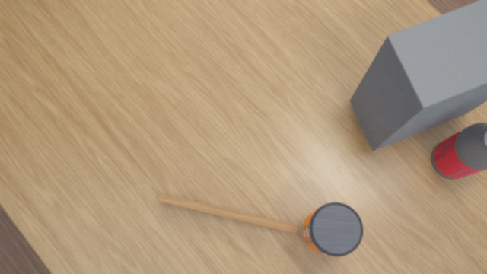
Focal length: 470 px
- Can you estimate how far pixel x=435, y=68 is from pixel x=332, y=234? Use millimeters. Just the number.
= 226
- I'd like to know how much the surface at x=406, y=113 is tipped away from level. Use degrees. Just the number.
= 90
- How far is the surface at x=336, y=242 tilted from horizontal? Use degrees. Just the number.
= 0
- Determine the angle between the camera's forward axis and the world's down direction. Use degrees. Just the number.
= 13
